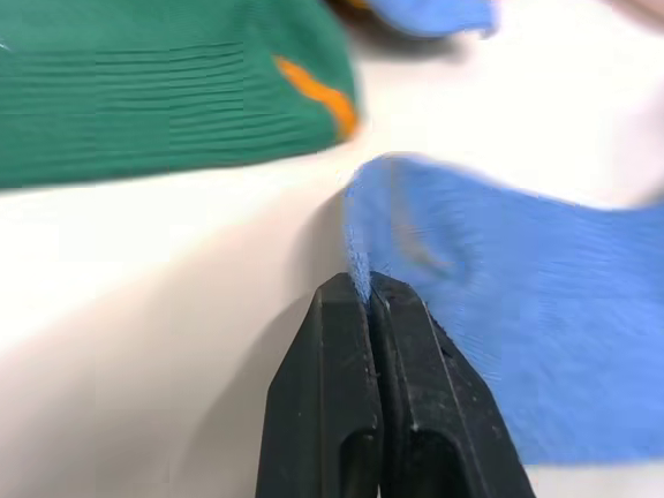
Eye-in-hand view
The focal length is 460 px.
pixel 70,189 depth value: 4.1in
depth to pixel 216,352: 3.7in
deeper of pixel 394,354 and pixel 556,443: pixel 556,443
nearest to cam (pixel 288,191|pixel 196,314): pixel 196,314
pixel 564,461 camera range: 4.2in
